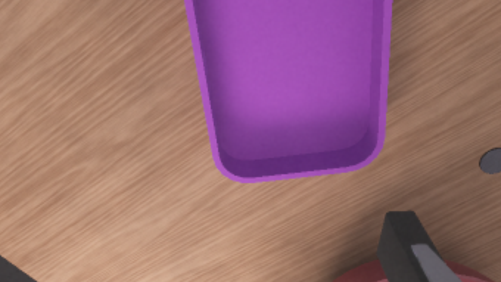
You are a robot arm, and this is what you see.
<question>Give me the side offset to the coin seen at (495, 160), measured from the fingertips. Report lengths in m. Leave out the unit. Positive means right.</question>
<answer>0.218</answer>
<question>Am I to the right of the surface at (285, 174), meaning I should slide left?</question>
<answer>Nope.</answer>
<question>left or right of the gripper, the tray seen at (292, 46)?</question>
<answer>right</answer>
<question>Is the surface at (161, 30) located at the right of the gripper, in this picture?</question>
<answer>Nope.</answer>
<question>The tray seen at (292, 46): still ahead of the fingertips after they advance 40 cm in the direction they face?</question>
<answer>Nope.</answer>
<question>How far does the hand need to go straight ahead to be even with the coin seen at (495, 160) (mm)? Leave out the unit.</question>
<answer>186</answer>
